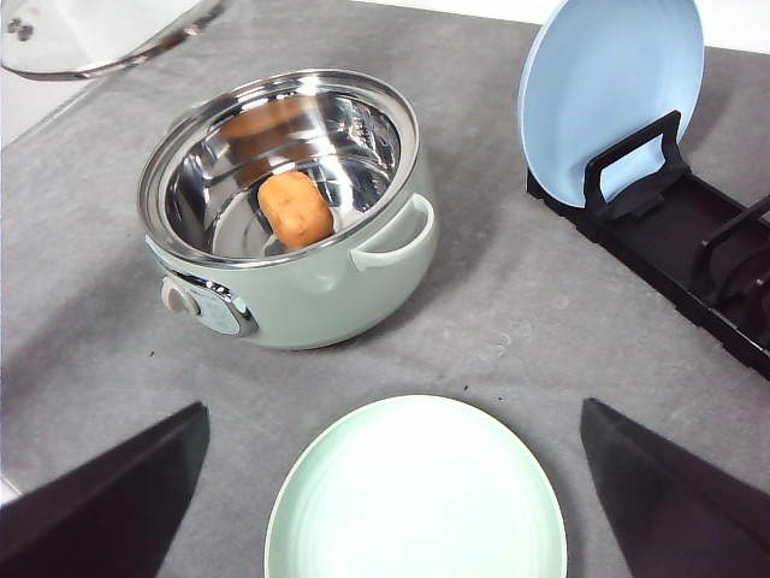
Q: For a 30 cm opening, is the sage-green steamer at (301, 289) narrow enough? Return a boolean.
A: true
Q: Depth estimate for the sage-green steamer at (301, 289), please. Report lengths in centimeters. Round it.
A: 40
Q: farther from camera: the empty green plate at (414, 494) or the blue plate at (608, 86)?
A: blue plate
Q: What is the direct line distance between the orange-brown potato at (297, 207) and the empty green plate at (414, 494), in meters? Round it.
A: 0.25
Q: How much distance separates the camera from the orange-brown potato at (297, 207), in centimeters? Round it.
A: 47
